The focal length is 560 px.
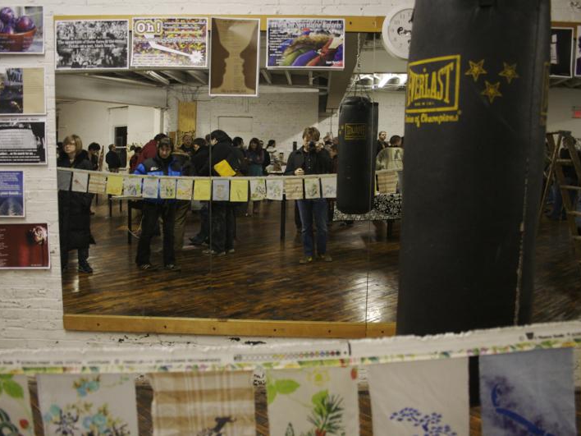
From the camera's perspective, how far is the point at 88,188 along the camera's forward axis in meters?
3.64

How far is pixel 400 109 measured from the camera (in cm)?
295

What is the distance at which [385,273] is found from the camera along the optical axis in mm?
3618

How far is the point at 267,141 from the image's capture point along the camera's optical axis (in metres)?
3.54

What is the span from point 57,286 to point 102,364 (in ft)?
7.88

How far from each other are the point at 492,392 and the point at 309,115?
246cm

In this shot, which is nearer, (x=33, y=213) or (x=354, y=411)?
(x=354, y=411)

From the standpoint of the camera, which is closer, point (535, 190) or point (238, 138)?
point (535, 190)

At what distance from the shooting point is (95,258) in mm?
3655

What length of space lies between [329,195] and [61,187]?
1680 millimetres

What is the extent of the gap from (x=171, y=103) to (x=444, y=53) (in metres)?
2.16

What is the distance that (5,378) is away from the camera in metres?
1.41

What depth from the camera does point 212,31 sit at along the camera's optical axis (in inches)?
132

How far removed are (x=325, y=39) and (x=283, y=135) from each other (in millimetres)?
629

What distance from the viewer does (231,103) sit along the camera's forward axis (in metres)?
3.44

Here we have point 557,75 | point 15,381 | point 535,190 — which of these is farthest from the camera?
point 557,75

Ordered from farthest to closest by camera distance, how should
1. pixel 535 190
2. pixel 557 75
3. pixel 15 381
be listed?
pixel 557 75 → pixel 535 190 → pixel 15 381

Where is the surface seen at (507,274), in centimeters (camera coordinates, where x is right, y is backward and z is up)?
(66, -171, -17)

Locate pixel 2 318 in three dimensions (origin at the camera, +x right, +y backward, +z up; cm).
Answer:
(-182, -359, -64)

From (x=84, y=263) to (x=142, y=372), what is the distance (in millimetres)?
2472

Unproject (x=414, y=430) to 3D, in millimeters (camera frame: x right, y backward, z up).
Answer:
(314, -1425, -539)

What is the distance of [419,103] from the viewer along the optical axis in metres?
1.74

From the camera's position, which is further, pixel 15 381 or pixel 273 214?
pixel 273 214
